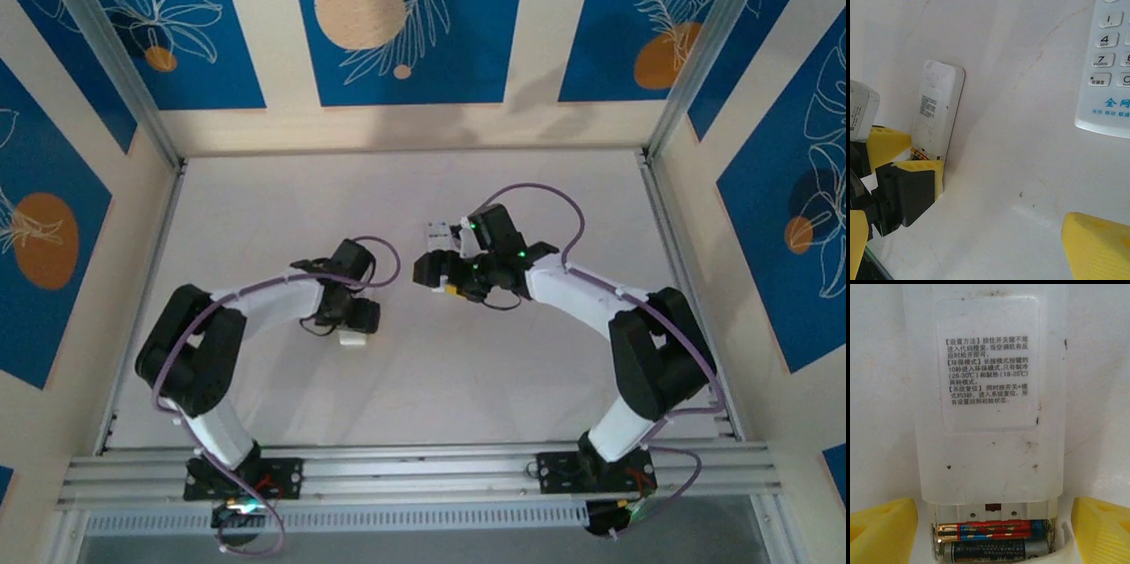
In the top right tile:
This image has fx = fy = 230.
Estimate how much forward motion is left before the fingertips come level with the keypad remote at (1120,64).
approx. 5.7 cm
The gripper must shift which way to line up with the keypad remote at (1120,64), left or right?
right
